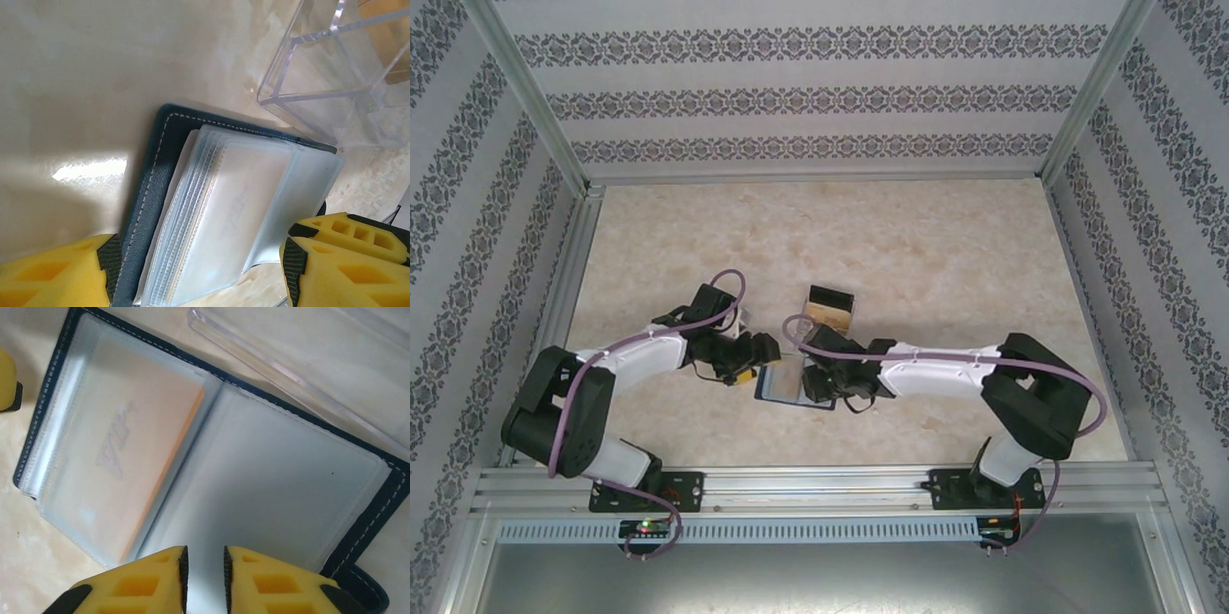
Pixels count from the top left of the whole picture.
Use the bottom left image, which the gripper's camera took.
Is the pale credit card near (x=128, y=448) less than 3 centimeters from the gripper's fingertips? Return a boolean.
False
